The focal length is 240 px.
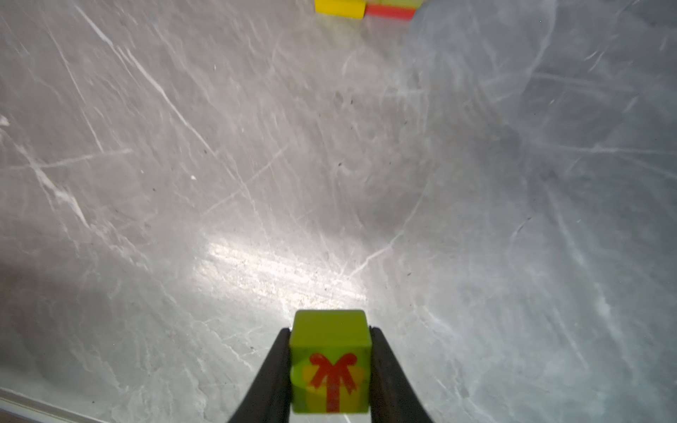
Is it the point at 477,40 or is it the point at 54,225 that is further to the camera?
the point at 54,225

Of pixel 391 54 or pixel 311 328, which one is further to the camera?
pixel 391 54

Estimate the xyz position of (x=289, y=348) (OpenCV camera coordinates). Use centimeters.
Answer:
(-1.4, 4.6, 8.1)

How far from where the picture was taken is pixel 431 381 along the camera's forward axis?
0.178 m

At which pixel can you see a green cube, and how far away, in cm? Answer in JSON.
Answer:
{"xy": [330, 362], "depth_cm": 8.0}

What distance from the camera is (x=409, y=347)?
6.90 inches

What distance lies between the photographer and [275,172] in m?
0.163

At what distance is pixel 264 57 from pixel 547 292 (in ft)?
0.805

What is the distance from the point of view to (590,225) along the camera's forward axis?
0.528 feet

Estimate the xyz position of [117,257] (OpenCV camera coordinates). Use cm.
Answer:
(-15.6, 3.6, 17.4)

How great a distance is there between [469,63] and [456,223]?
97 millimetres

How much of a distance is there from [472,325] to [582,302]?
0.253 ft

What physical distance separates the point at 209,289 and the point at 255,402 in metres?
0.134

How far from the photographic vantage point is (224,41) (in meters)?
0.154

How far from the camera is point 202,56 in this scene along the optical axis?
156 millimetres

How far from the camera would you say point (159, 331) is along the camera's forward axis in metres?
0.180

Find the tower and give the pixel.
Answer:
[364, 8]

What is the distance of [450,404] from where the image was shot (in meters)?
0.180

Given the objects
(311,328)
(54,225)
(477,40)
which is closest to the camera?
(311,328)
